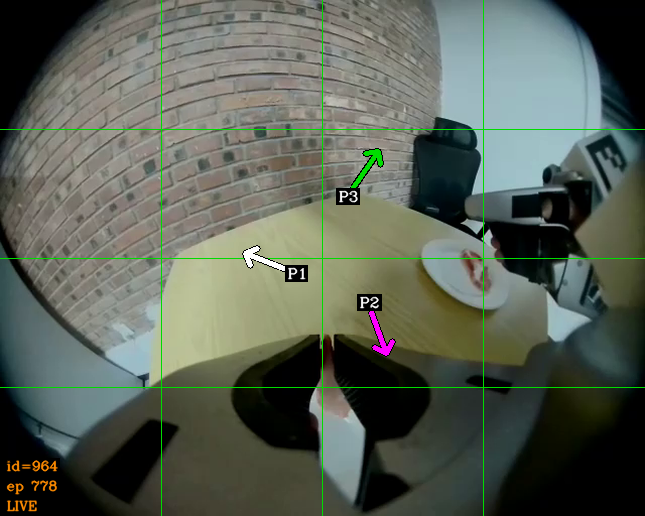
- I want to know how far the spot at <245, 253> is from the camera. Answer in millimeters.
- 274mm
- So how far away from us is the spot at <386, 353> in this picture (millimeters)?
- 56mm
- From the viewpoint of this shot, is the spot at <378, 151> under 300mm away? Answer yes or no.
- No
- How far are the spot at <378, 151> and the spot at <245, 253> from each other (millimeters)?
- 816mm
